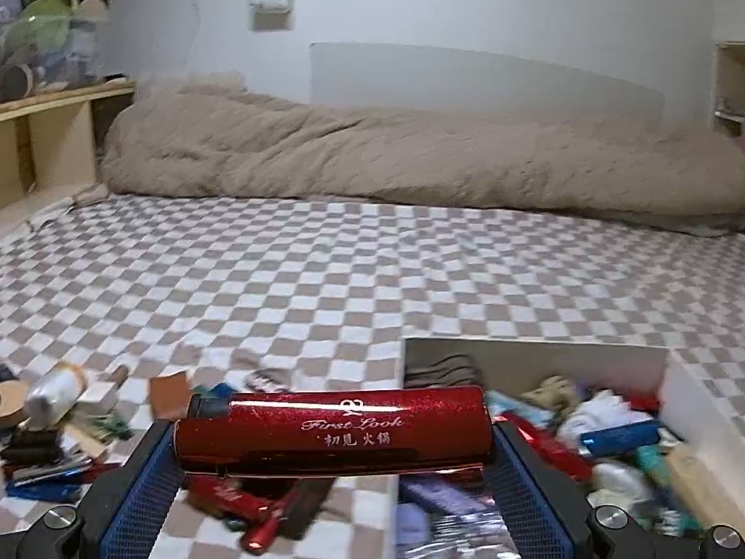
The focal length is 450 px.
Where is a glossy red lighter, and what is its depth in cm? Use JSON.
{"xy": [434, 428], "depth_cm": 10.7}
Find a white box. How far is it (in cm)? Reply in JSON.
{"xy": [511, 365], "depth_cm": 35.3}
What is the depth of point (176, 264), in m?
0.759
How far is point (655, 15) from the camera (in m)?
0.938
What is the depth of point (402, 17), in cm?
110.8
